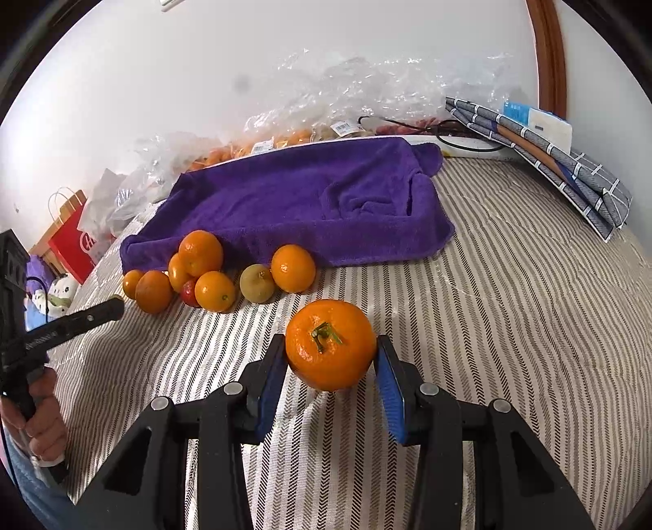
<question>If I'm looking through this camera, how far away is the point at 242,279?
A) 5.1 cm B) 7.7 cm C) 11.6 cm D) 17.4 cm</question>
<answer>D</answer>
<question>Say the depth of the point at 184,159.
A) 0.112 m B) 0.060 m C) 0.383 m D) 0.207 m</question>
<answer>C</answer>
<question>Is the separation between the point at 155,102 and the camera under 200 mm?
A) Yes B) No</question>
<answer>B</answer>
